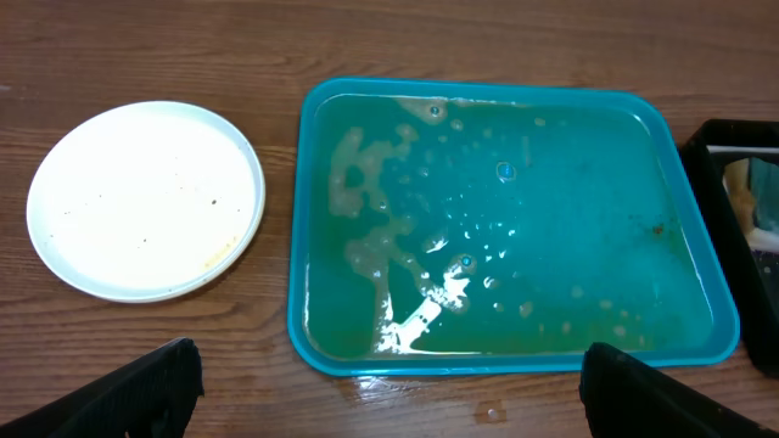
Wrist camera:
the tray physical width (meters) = 0.413
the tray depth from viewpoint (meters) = 0.327
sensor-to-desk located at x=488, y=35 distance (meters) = 0.502
